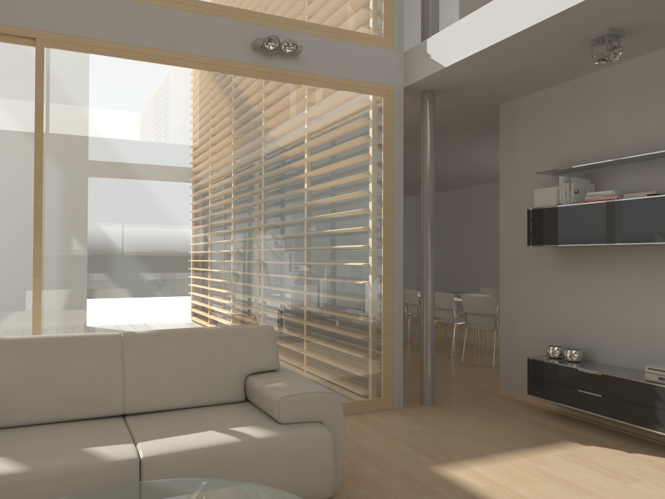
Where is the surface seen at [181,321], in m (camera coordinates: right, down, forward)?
(-1.06, 0.51, 4.05)

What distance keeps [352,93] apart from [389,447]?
107 inches

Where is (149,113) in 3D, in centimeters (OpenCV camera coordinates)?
(-126, -94, 397)

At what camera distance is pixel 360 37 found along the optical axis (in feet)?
15.4

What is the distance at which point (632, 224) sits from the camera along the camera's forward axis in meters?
3.82

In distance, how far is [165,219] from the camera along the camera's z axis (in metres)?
4.01

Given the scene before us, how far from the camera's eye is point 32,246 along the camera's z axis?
3.67 m

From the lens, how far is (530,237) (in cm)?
465

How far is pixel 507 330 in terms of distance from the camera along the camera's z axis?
5289 millimetres

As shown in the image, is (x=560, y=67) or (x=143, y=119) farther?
(x=560, y=67)

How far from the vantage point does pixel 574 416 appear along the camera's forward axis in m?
4.56

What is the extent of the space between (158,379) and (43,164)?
1648mm

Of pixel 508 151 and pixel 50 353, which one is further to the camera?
pixel 508 151

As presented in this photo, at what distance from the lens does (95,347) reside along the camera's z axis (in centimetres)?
304

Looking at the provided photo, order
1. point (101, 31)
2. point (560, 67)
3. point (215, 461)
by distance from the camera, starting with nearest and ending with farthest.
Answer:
point (215, 461), point (101, 31), point (560, 67)

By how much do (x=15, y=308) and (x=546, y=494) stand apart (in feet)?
10.9

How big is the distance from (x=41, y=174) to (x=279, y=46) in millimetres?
1884

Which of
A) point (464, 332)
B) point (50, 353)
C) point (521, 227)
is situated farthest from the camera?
point (464, 332)

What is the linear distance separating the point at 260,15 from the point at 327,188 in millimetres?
1387

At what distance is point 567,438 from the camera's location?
403 cm

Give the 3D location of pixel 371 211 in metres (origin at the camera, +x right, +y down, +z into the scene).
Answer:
(0.32, -0.31, 4.74)

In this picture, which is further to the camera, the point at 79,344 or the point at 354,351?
the point at 354,351

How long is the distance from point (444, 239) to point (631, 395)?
8.63m
